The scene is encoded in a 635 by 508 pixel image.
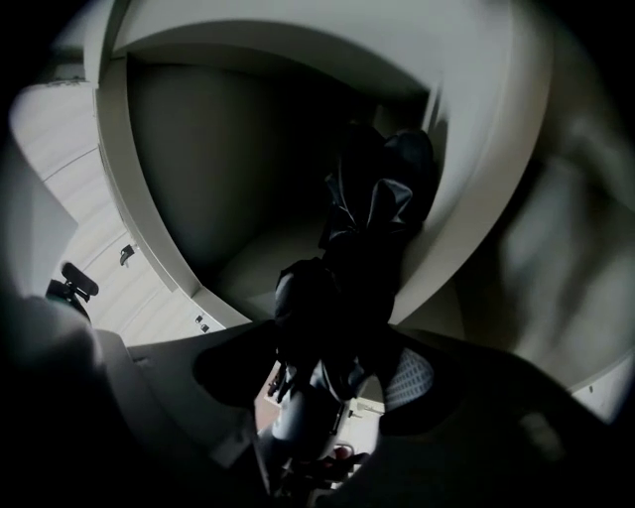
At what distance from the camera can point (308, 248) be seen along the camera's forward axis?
0.29 meters

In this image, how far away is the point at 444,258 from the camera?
0.174 feet

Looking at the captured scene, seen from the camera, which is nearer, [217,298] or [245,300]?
[217,298]

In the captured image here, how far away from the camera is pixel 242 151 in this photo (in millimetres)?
179

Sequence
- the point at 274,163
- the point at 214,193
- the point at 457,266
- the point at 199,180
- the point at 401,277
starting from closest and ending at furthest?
the point at 457,266
the point at 401,277
the point at 199,180
the point at 214,193
the point at 274,163

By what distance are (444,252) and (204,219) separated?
0.23m

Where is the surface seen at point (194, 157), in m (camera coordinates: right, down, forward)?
(-0.135, -0.102, 0.119)

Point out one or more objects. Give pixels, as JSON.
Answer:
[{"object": "umbrella", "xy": [367, 214]}, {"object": "locker", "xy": [179, 149]}]

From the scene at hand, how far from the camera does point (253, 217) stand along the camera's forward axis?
259 mm

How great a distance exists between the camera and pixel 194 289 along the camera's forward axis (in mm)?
166

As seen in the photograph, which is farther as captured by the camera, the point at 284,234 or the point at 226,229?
the point at 284,234

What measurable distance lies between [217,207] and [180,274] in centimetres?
9.8

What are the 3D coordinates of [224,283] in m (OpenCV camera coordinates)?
(-0.153, 0.052, 0.216)

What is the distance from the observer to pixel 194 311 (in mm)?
378

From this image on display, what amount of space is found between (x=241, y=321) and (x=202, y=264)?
0.10 m

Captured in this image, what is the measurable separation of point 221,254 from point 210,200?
0.282 ft

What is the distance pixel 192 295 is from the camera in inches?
6.53

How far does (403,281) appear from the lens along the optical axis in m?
0.07
